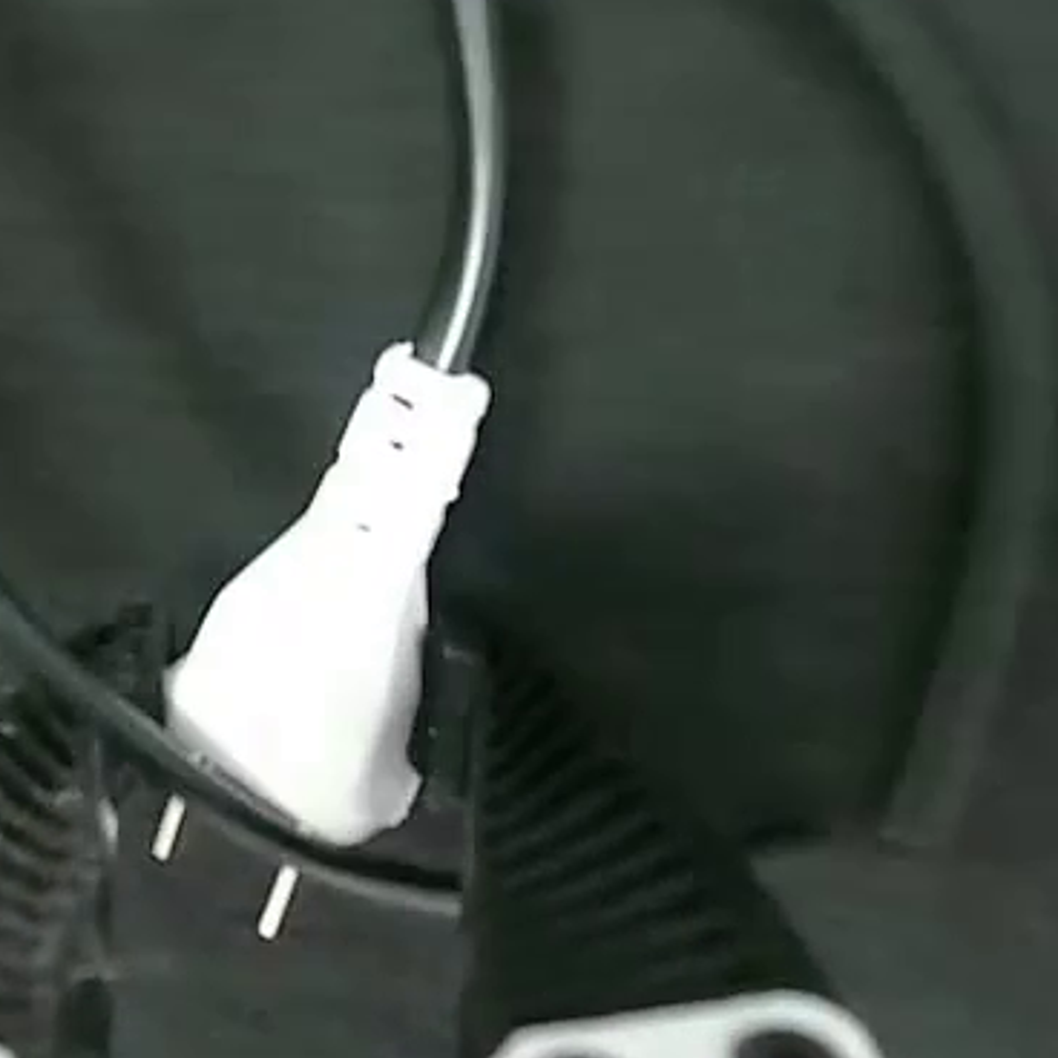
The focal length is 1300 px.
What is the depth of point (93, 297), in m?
0.114
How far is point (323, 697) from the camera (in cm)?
11.6
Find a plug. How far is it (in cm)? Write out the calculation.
Location: (297, 685)
Opposite edges: (256, 792), (473, 446)
Size in pixels = √((473 - 256)² + (792 - 446)²) = 408 px
Physical size ≈ 3.7 cm
Depth = focal length · physical size / size in pixels = 1300 · 3.7 / 408 = 11.8 cm
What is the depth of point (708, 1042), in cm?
7.8
